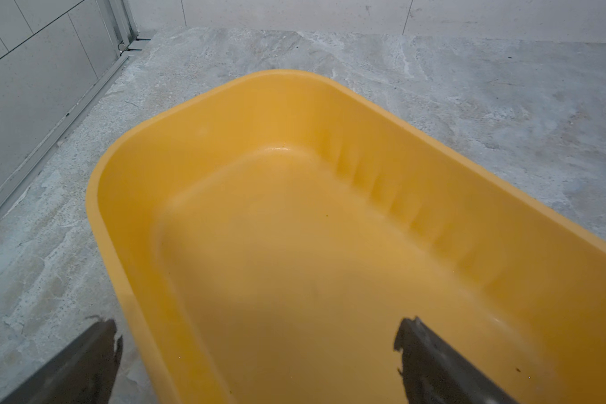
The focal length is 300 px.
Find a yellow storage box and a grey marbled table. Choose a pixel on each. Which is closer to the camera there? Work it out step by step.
Yellow storage box: at (353, 121), depth ~ 19.8 cm
Grey marbled table: at (494, 101), depth ~ 27.6 cm
Depths: 19.8 < 27.6
Closer: yellow storage box
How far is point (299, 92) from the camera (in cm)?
21.8
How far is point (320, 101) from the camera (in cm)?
21.4
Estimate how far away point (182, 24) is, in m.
0.44
